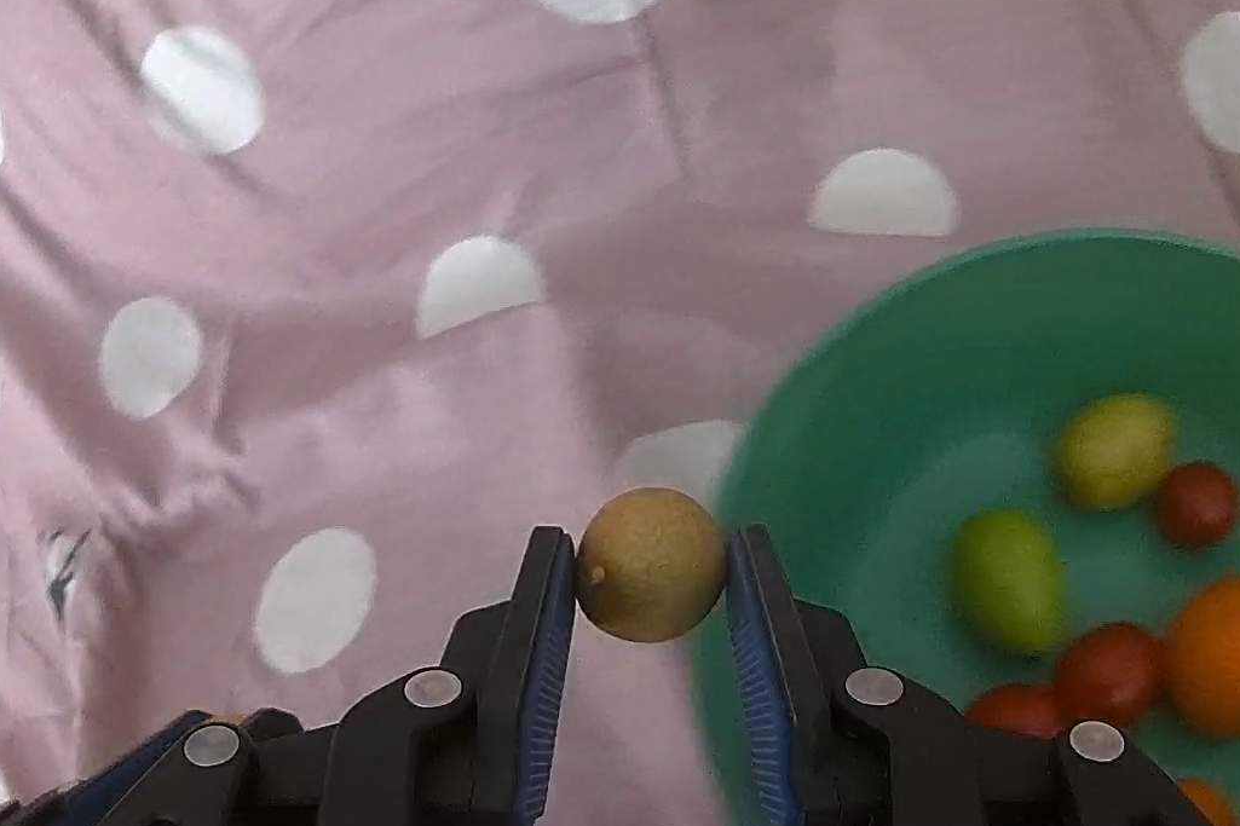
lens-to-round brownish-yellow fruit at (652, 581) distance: 11.0 cm
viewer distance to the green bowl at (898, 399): 21.3 cm
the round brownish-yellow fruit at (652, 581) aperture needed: 2.4 cm
